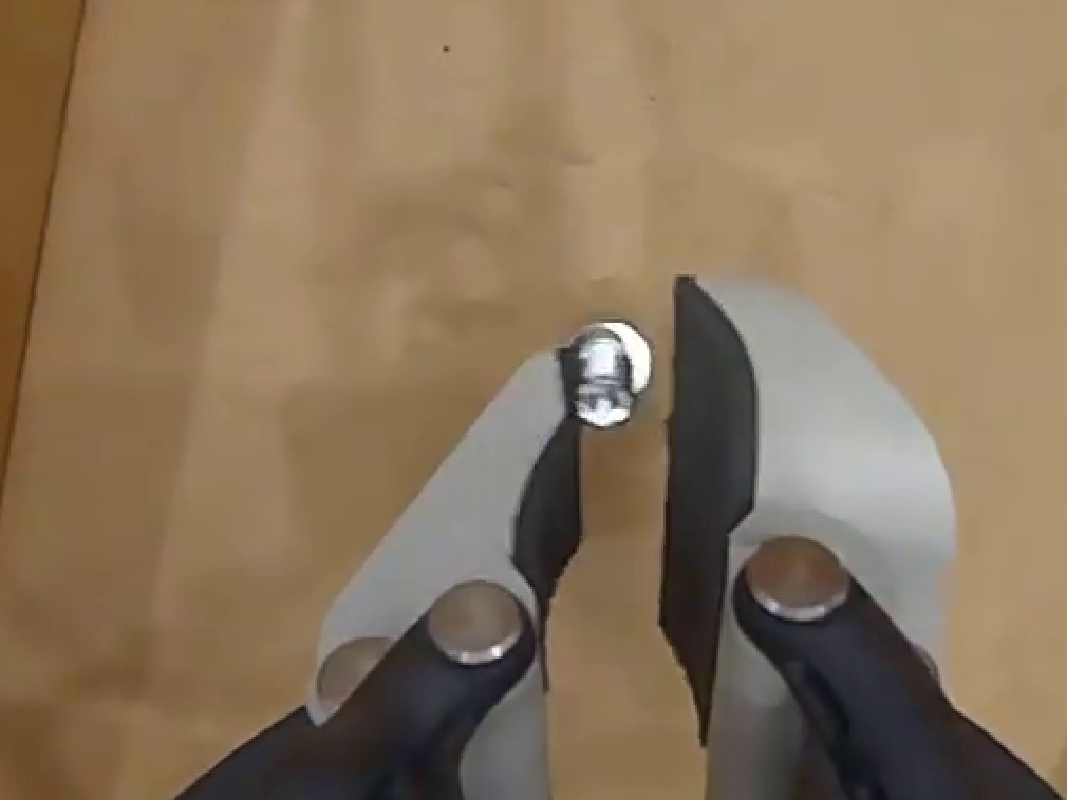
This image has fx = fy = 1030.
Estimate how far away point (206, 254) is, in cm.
13.4
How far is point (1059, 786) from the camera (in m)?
0.178
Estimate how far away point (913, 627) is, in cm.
9.3
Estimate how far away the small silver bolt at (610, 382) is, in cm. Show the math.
Physical size ≈ 1.5 cm
Edges: (598, 321), (619, 427)
Apparent size = sqrt((619 - 598)^2 + (427 - 321)^2) = 108 px
Distance from the camera = focal length * physical size / apparent size = 1030 * 1.5 / 108 = 14.3 cm
